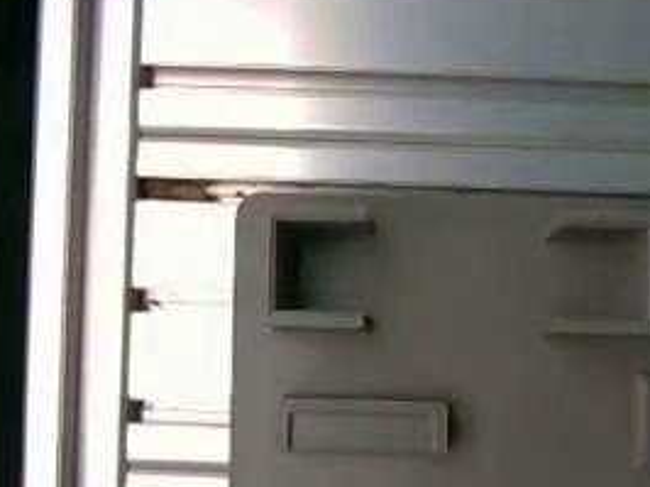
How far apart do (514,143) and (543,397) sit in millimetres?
91

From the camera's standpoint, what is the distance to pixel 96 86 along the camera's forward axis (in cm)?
36.2

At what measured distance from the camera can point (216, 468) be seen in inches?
13.53

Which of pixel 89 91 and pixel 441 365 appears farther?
pixel 89 91

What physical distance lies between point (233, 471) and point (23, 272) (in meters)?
0.937

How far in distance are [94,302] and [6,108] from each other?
94.3 centimetres

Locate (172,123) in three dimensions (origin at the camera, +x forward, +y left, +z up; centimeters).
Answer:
(35.6, 5.4, 4.2)

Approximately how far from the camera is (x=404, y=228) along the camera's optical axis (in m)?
0.339

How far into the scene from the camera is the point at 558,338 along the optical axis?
13.02 inches

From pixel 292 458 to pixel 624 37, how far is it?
0.621 ft

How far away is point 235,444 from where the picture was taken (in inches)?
13.17

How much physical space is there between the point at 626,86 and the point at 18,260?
39.03 inches

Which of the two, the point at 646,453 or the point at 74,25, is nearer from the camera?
the point at 646,453

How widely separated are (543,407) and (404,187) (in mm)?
92

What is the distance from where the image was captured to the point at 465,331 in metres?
0.333

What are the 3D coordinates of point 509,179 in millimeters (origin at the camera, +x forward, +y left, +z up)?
(345, -66, 22)

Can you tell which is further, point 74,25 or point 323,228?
point 74,25

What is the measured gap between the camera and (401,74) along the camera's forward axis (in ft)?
1.154

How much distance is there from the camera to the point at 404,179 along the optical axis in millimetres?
348

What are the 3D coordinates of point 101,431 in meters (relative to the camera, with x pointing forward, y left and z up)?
(0.347, 0.080, -0.068)

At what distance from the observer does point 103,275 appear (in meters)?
0.353
